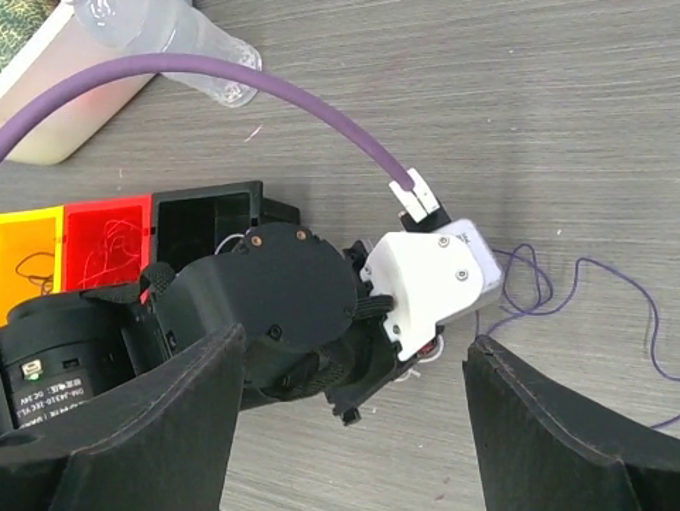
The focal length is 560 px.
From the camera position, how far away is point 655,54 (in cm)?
39.5

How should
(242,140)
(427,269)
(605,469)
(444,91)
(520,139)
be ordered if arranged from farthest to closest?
1. (242,140)
2. (444,91)
3. (520,139)
4. (427,269)
5. (605,469)

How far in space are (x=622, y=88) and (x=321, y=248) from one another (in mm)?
298

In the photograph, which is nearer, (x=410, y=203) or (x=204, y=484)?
(x=204, y=484)

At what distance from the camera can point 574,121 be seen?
41.7 cm

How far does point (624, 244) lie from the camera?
1.286 feet

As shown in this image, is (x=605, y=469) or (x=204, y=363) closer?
(x=605, y=469)

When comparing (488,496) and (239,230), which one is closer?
(488,496)

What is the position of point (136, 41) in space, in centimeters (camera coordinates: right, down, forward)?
(-16.2, -17.0, 45.1)

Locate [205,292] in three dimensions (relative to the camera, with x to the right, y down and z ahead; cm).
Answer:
(-5.0, 1.4, 21.0)

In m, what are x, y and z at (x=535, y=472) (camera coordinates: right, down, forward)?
(0.032, 0.036, 0.089)

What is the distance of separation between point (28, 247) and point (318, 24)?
15.84 inches

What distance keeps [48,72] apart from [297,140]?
9.35 inches

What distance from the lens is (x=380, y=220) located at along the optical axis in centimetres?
48.4

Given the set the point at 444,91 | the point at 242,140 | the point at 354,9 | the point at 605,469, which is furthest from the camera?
the point at 242,140

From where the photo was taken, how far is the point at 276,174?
54.1cm

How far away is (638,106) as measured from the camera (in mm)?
397

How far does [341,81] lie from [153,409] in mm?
466

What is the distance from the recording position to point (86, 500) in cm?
6.7

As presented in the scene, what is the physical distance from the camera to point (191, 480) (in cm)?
10.7

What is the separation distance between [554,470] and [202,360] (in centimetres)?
7.4

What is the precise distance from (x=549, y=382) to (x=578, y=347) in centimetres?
32.7

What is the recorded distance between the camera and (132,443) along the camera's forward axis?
79 mm
